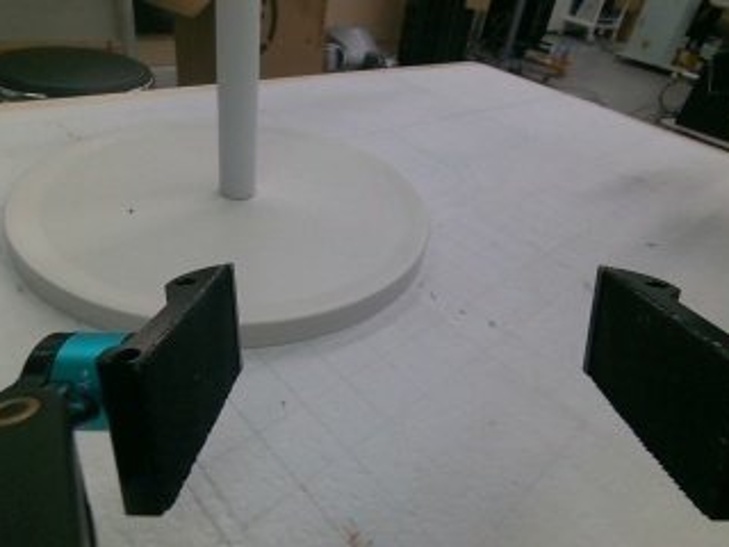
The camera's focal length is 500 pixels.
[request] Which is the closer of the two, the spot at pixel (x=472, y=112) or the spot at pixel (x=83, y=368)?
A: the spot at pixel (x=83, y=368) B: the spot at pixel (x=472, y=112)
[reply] A
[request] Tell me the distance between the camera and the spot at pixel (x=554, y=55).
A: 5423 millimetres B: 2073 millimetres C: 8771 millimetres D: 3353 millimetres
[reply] D
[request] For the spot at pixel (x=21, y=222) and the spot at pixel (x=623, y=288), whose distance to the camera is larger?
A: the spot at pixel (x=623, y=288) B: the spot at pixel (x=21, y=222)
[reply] B
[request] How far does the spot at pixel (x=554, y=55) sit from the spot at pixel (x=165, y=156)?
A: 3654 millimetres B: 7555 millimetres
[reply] A
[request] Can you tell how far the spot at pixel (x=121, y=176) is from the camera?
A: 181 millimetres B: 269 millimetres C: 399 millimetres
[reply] B
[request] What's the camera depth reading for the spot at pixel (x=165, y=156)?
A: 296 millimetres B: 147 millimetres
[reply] A
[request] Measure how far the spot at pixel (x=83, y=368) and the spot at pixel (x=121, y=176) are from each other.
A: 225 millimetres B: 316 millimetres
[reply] A
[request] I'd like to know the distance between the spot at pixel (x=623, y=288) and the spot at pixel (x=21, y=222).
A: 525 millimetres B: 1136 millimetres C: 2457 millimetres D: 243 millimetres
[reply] D
